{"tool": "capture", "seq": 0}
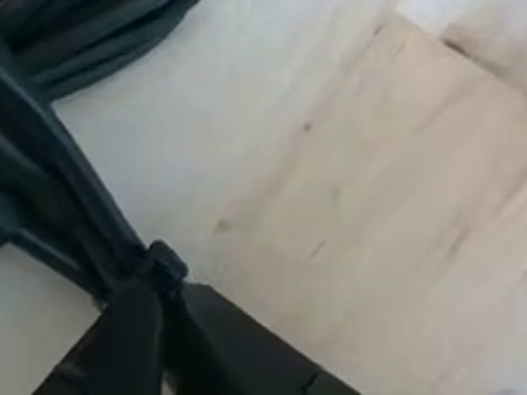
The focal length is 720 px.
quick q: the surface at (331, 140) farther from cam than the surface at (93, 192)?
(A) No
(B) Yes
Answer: (B) Yes
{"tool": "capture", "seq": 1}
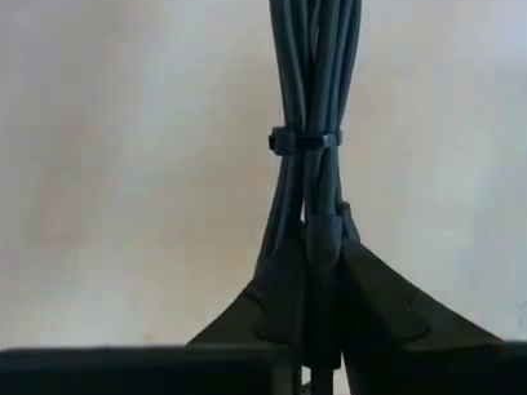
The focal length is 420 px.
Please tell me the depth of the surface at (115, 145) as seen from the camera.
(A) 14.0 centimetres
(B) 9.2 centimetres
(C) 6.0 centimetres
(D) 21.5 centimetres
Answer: (A) 14.0 centimetres
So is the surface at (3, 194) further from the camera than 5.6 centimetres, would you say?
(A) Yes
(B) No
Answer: (A) Yes
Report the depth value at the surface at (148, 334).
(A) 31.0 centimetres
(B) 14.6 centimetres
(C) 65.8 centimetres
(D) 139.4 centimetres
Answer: (B) 14.6 centimetres
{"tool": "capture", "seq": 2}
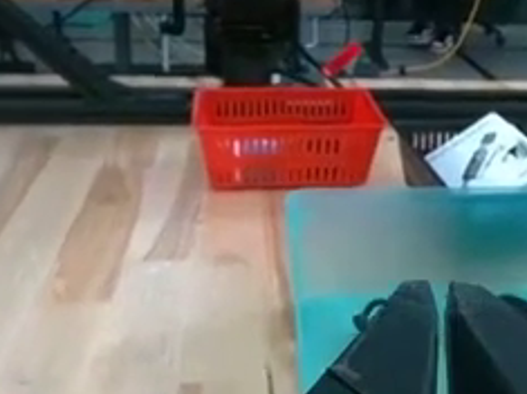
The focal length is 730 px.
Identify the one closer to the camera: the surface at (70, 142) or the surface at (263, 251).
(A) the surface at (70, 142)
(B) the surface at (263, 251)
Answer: (B) the surface at (263, 251)
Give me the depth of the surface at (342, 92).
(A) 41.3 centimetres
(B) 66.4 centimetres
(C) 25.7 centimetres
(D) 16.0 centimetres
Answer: (B) 66.4 centimetres
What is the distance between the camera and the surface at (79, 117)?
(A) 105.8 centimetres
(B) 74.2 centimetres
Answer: (B) 74.2 centimetres
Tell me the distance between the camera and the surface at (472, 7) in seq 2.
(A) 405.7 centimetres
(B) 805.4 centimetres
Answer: (A) 405.7 centimetres
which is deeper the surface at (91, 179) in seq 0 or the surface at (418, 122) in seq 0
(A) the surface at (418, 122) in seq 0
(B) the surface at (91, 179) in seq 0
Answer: (A) the surface at (418, 122) in seq 0
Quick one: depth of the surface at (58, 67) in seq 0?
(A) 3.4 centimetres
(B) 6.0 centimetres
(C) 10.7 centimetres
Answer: (C) 10.7 centimetres
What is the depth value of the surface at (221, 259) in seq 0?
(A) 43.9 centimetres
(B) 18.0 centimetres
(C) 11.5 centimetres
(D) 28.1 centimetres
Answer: (C) 11.5 centimetres
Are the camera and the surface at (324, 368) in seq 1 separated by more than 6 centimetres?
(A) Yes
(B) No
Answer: (A) Yes
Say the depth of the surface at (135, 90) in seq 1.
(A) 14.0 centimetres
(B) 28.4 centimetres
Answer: (A) 14.0 centimetres
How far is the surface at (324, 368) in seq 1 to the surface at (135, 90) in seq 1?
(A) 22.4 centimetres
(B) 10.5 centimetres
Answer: (B) 10.5 centimetres
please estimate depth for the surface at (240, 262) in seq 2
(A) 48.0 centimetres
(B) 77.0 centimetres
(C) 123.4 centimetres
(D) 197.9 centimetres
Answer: (A) 48.0 centimetres
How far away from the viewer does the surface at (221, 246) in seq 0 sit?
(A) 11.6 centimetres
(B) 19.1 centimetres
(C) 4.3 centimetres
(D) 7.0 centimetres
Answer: (A) 11.6 centimetres
